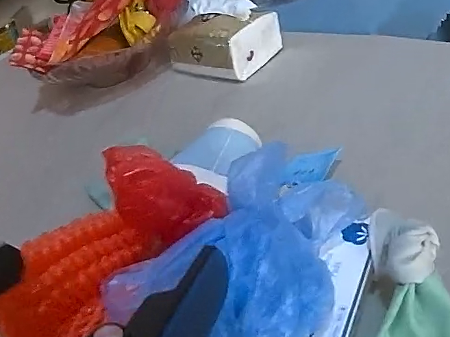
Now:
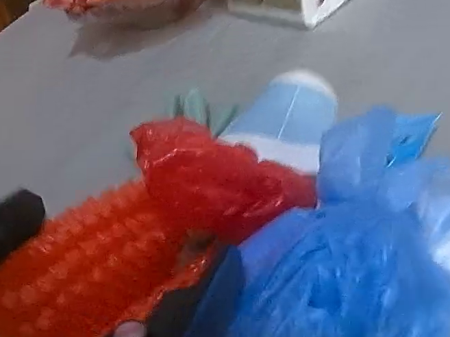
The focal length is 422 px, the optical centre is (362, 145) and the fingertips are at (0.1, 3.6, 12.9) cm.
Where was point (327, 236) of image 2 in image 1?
[227, 226]
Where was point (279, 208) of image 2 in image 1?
[208, 218]
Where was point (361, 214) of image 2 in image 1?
[252, 216]
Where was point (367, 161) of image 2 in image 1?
[261, 180]
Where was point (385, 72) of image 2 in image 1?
[303, 116]
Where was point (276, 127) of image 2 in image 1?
[210, 162]
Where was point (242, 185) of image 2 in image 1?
[185, 198]
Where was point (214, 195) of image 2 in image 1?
[165, 205]
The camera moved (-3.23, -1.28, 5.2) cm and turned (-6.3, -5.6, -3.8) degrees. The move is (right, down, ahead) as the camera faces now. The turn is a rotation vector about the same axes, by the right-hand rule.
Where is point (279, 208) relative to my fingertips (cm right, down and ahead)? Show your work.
Same point in image 1: (208, 218)
Lens distortion: too large to triangulate
Depth ≈ 15.2 cm
Right of the camera = (x - centre x) * depth / focal length = (279 - 362) * 15.2 / 422 = -3.0 cm
Down from the camera = (y - centre y) * depth / focal length = (208 - 145) * 15.2 / 422 = 2.3 cm
From the fingertips = (right, down, depth) - fingertips = (-3.0, 2.3, 15.2) - (0.1, 3.6, 12.9) = (-3.1, -1.3, 2.3) cm
Would closing now pinch that exact spot? no
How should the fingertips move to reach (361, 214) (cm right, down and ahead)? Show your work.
Same point in image 1: (252, 216)
Lens distortion: too large to triangulate
Depth ≈ 12.7 cm
Right of the camera = (x - centre x) * depth / focal length = (361 - 362) * 12.7 / 422 = 0.0 cm
Down from the camera = (y - centre y) * depth / focal length = (214 - 145) * 12.7 / 422 = 2.1 cm
From the fingertips = (right, down, depth) - fingertips = (0.0, 2.1, 12.7) - (0.1, 3.6, 12.9) = (-0.1, -1.5, -0.2) cm
Would closing now pinch that exact spot? maybe
